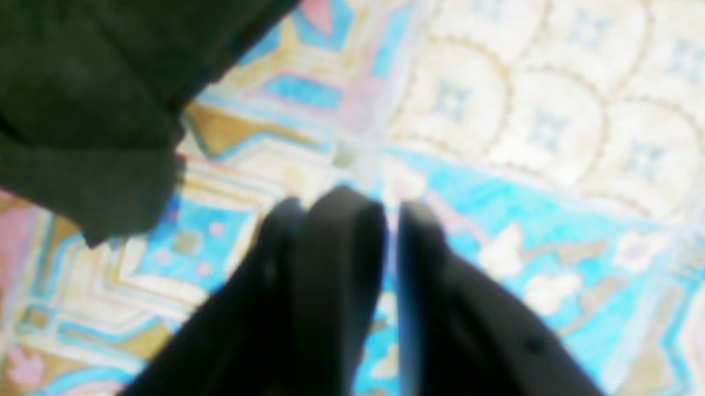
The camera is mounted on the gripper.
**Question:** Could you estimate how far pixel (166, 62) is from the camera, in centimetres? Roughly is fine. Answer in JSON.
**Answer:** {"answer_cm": 17}

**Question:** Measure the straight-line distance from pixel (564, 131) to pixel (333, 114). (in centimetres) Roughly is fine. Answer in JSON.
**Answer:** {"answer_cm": 6}

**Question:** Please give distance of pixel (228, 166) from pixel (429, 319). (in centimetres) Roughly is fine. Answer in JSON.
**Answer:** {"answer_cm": 11}

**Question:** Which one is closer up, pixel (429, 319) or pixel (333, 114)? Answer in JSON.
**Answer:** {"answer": "pixel (429, 319)"}

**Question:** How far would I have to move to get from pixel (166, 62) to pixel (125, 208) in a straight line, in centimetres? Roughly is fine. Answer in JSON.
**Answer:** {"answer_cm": 4}

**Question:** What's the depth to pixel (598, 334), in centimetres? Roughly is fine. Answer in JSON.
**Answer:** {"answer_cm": 19}

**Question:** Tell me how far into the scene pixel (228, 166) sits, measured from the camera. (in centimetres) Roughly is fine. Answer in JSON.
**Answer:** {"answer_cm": 19}

